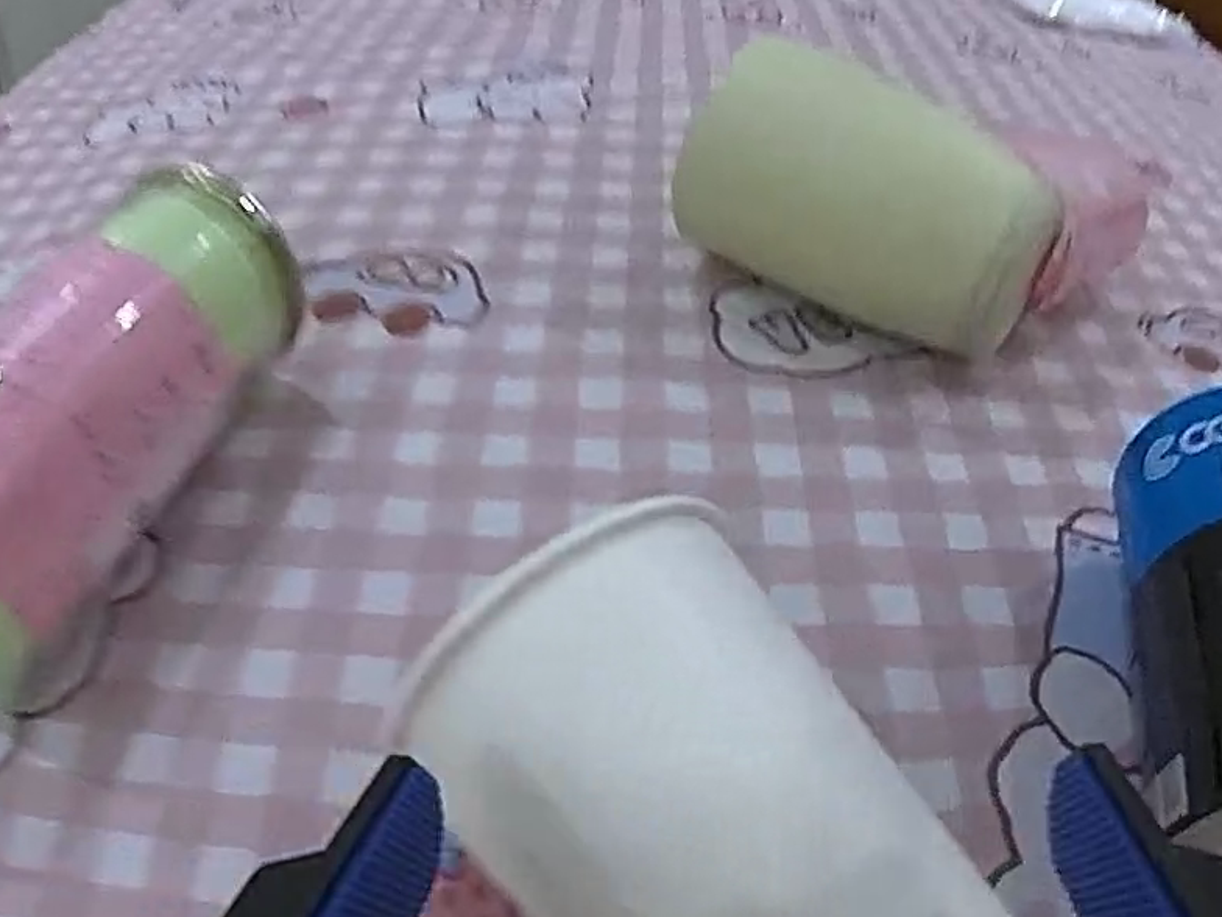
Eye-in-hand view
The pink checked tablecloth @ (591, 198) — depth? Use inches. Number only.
13.4

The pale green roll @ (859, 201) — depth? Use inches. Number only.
10.1

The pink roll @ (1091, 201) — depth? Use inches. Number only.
11.2

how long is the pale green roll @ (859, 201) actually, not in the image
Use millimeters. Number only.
110

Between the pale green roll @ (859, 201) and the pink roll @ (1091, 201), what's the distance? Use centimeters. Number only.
8.6

